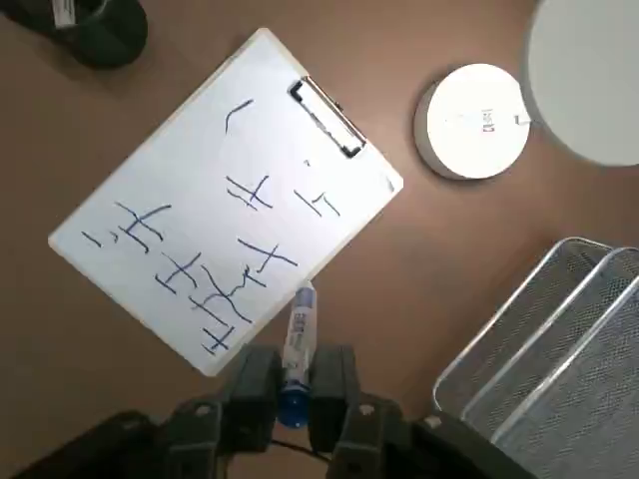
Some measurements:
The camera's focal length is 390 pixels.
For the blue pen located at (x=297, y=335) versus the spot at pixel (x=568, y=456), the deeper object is the spot at pixel (x=568, y=456).
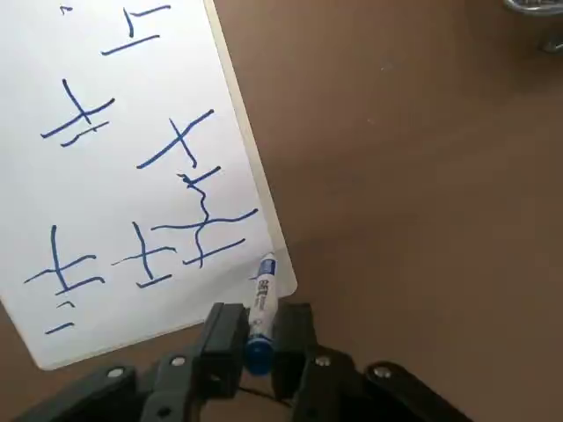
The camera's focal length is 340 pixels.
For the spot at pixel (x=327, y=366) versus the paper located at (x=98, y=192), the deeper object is the paper located at (x=98, y=192).
